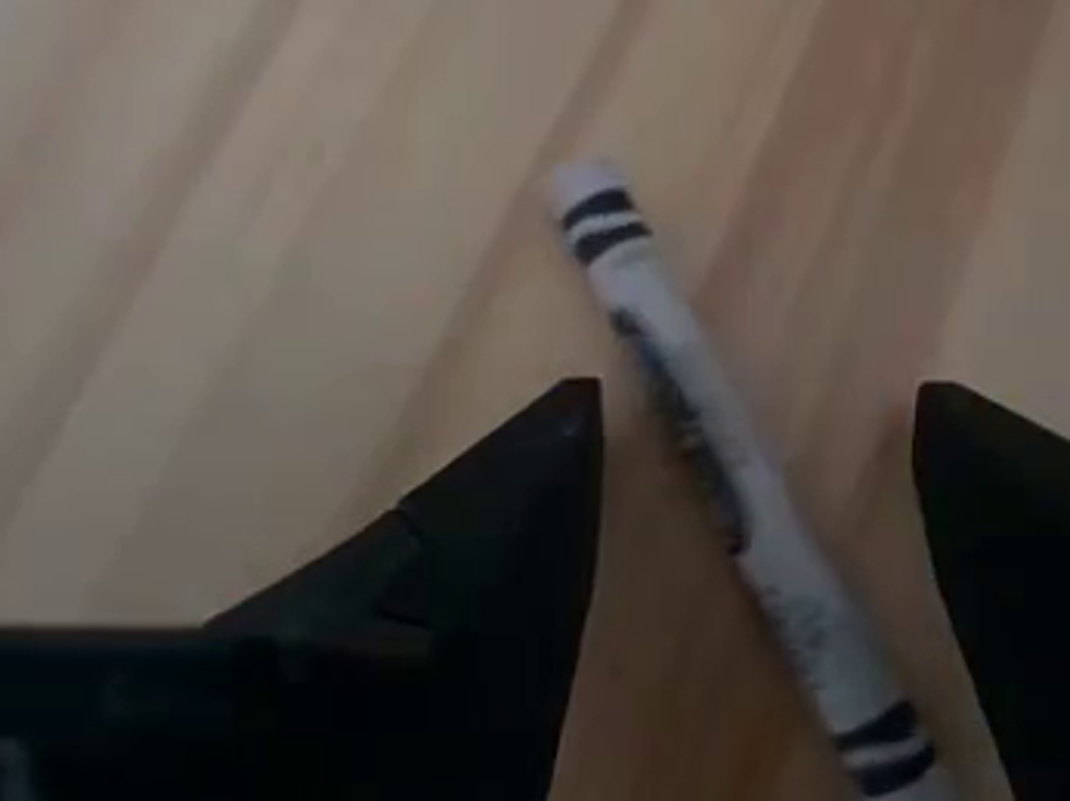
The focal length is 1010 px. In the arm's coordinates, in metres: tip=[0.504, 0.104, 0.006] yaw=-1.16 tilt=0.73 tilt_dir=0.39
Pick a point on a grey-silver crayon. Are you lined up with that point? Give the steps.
Grey-silver crayon: at (709, 465)
Going straight down, the gripper lands at: (776, 434)
Gap right in the picture ≈ -0.008 m
Gap up in the picture ≈ -0.003 m
Picture right, in the arm's axes = (cos(yaw), sin(yaw)) = (cos(-1.16), sin(-1.16)) = (0.399, -0.917)
Picture up, in the arm's axes = (-sin(yaw), cos(yaw)) = (0.917, 0.399)
Move = gap right × picture right + gap up × picture up = -0.008 × (0.399, -0.917) + (-0.003) × (0.917, 0.399) = (-0.006, 0.006) m
New position = tip + move = (0.504, 0.104) + (-0.006, 0.006) = (0.498, 0.110) m
Length of the move = √((-0.006)² + 0.006²) = 0.008 m
Lined up (within 0.02 m)? 0.008 < 0.02, so yes
